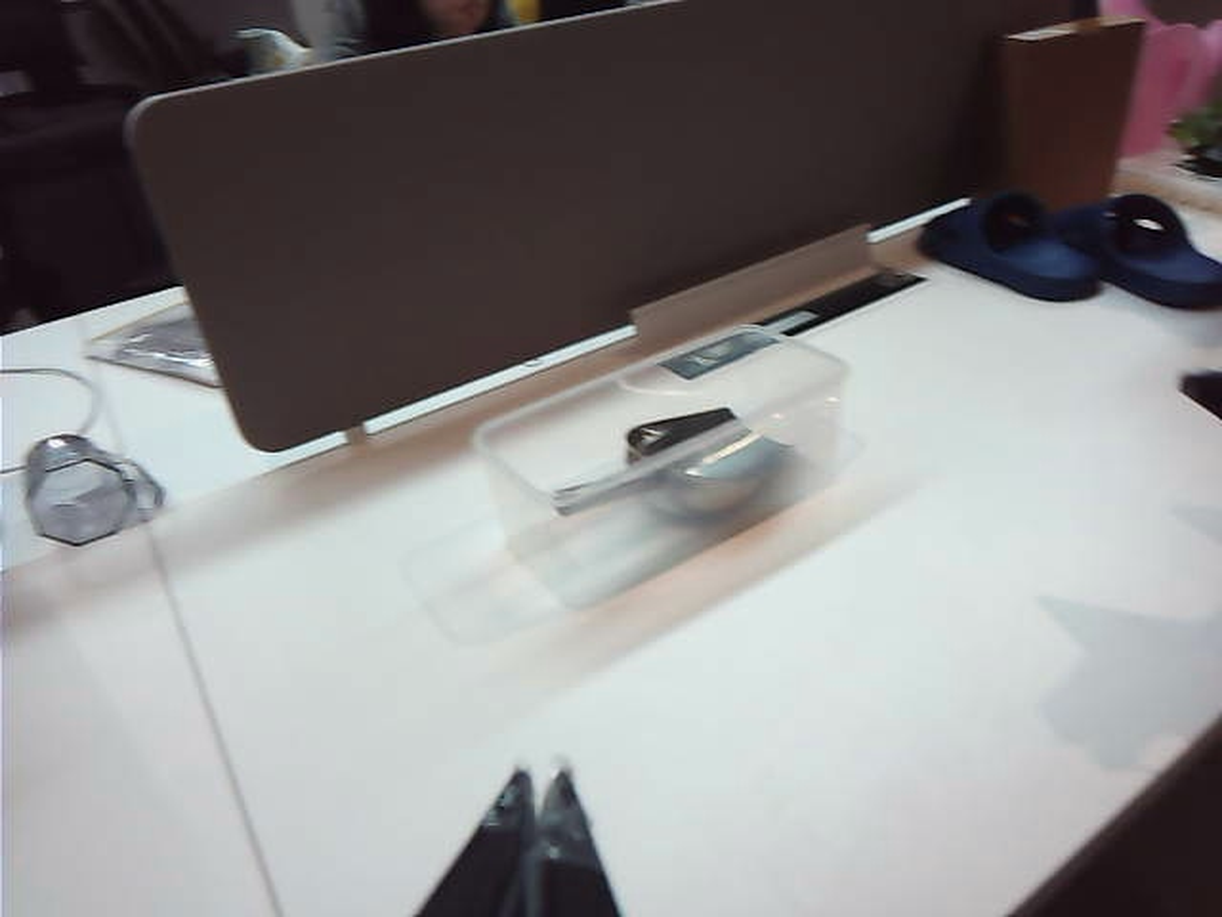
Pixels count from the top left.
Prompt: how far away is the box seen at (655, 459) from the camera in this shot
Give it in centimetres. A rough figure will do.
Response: about 60 centimetres

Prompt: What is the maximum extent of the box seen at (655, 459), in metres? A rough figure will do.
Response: about 0.29 metres

